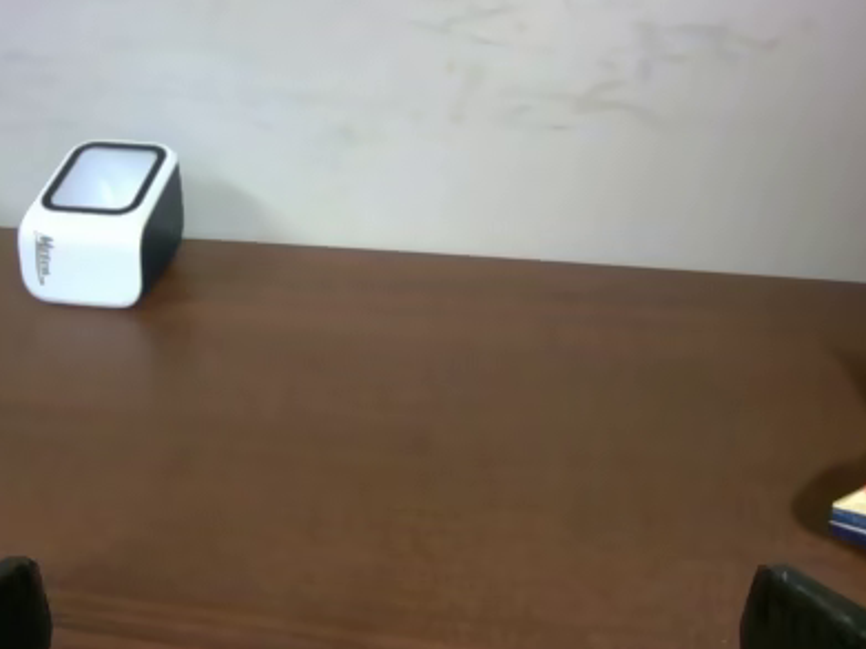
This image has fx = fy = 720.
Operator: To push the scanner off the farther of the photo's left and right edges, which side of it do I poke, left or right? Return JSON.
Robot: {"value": "left"}
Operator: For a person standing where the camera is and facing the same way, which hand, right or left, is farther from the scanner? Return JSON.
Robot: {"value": "right"}
